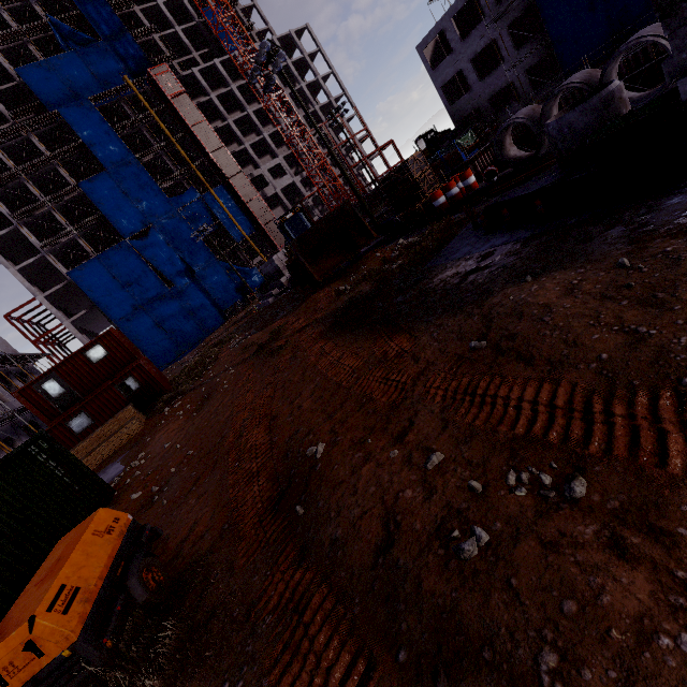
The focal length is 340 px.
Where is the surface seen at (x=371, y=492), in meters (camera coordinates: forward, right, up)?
(3.46, 0.29, -1.50)

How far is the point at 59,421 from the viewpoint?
18141 millimetres

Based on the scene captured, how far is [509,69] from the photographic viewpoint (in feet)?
103

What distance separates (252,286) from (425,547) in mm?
53357

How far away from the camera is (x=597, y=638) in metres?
1.61

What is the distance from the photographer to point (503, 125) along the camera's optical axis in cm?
1222

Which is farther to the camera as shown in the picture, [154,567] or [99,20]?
[99,20]

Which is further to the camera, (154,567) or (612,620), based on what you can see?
(154,567)

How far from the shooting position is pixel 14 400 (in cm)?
2419

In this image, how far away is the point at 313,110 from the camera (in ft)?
201

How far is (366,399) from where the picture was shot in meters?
5.53

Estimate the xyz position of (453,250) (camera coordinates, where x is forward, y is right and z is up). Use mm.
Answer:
(9328, 2988, 2522)

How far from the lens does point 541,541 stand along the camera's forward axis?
7.04 feet

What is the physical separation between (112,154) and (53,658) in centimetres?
5675

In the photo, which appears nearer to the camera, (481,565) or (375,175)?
(481,565)

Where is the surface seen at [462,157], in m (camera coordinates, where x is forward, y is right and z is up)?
(28.88, 9.97, 15.66)

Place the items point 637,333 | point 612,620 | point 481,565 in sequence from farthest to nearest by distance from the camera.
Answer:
point 637,333
point 481,565
point 612,620

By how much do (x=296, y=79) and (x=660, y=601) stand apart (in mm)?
75205

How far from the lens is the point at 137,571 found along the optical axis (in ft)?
13.2

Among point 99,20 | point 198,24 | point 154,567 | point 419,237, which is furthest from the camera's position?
point 198,24

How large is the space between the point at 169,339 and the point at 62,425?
101 ft

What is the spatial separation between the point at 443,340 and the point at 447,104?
4397 cm

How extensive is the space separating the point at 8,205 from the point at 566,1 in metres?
63.1
